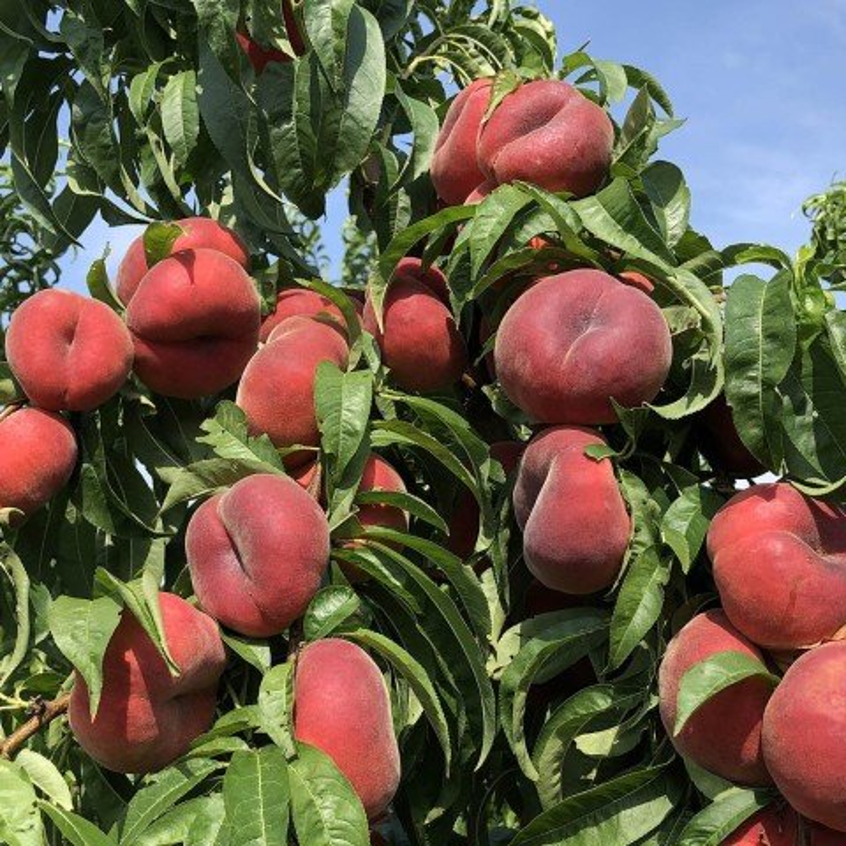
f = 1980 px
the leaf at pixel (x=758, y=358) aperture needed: 2.8 centimeters
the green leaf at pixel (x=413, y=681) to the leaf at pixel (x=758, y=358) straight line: 20.1 centimeters
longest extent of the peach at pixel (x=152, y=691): 7.5 centimeters
